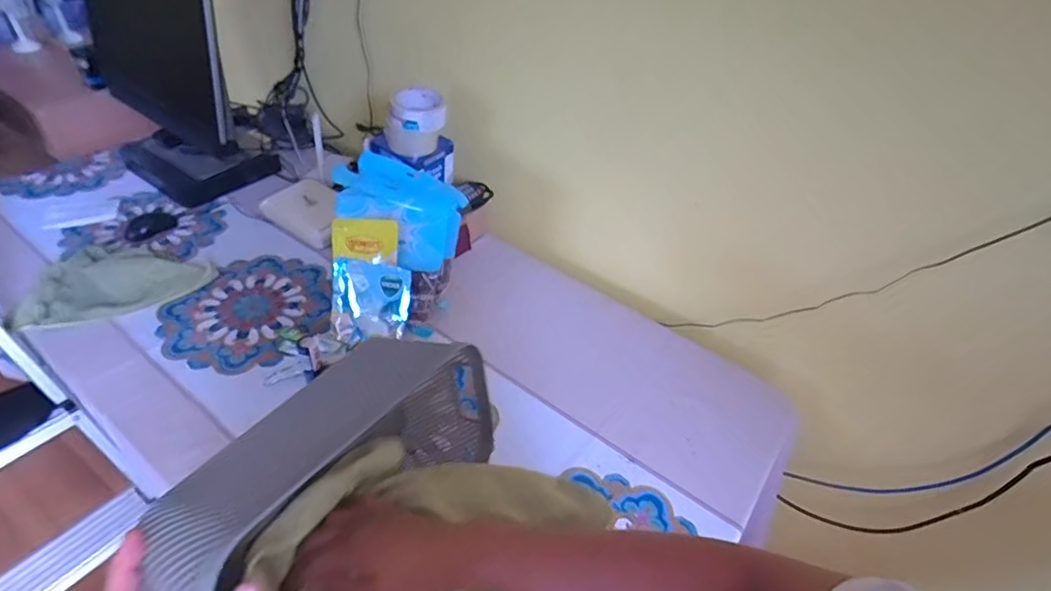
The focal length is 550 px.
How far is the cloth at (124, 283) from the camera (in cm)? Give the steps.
Opposite edges: (9, 314), (216, 272)
Real size ≈ 35.5 cm
Apparent size = √((216 − 9)² + (314 − 272)²) = 211 px
Distance from the camera = focal length × real size / apparent size = 550 × 35.5 / 211 = 92.5 cm
